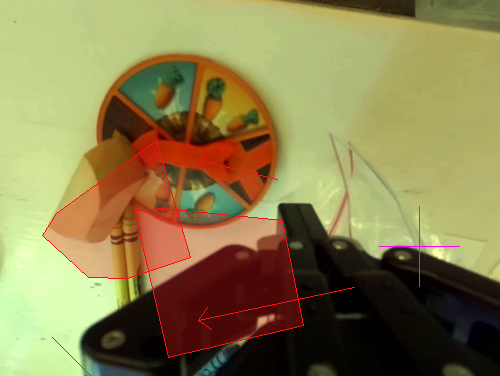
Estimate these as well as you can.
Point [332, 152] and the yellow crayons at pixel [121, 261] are 14.0 cm apart.
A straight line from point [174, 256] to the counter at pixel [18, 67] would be 13.4 cm long.
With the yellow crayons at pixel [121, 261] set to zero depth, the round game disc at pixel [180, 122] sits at -3.9 cm.
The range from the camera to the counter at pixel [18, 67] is 18.8 cm.
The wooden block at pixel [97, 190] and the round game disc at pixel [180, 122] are 5.3 cm apart.
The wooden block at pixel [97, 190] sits 18.4 cm from the camera.
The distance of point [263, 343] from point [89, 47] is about 16.1 cm.
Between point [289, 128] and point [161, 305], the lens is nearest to point [161, 305].
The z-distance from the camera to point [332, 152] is 19.7 cm.
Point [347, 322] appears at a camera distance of 9.6 cm.
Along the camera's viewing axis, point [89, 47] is 18.1 cm out.
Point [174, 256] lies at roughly 23.5 cm from the camera.
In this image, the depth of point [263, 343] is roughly 8.7 cm.
